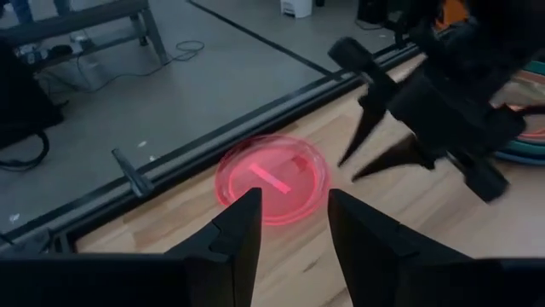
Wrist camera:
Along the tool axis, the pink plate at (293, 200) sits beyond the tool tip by 0.224 m.
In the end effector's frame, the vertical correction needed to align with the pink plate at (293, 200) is 0.123 m down.
